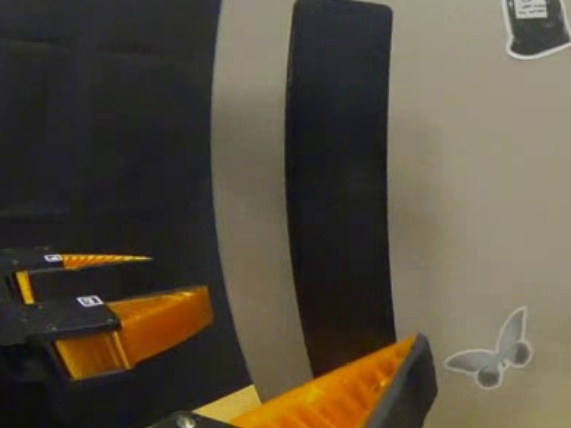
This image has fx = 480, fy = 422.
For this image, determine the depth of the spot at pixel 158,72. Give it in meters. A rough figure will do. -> 1.07
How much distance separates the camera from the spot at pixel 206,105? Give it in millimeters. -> 1137
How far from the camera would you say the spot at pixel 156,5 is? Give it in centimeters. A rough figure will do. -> 105
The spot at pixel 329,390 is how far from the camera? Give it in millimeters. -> 128
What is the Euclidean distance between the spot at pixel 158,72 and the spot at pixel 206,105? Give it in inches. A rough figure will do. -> 6
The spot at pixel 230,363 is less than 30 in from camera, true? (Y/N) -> N.
